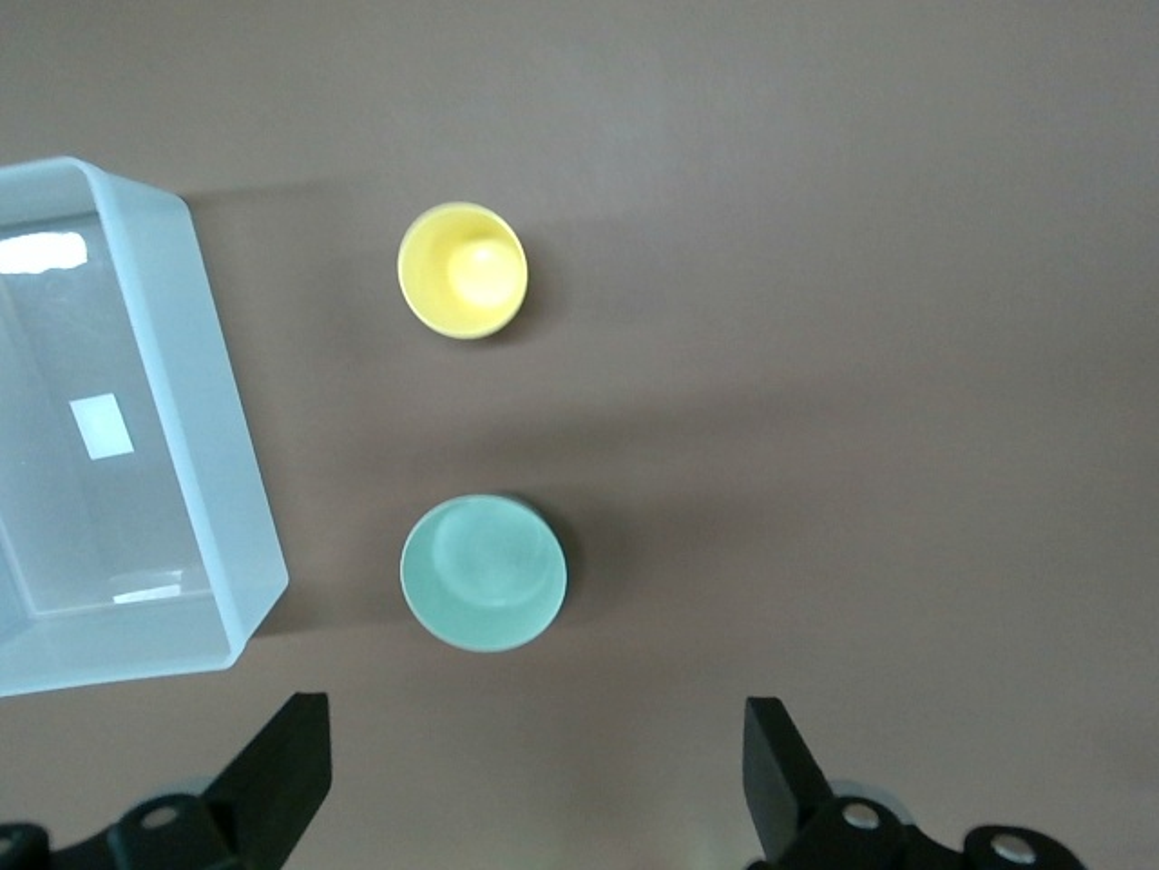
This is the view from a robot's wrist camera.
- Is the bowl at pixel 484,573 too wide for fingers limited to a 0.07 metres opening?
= yep
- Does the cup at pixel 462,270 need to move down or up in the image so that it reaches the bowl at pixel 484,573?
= down
